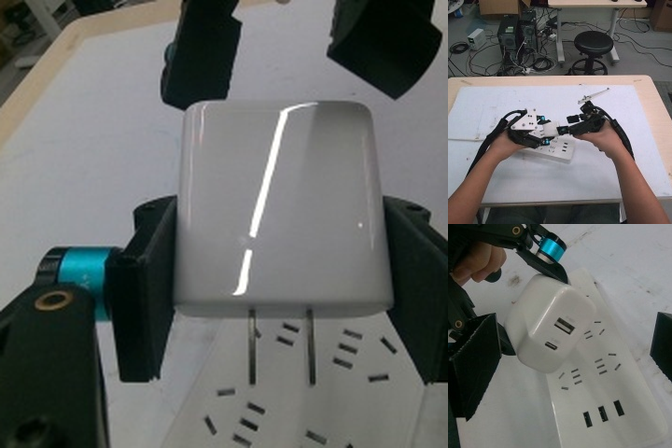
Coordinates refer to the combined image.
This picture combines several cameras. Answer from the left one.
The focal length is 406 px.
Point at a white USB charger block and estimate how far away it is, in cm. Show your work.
Pixel: (282, 212)
Opposite edges: (178, 209), (383, 209)
Apparent size = 383 − 178 = 205 px
Physical size ≈ 4.9 cm
Depth = focal length × physical size / apparent size = 406 × 4.9 / 205 = 9.7 cm
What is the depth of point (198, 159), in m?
0.101
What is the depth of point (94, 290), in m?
0.080
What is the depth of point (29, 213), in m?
0.320
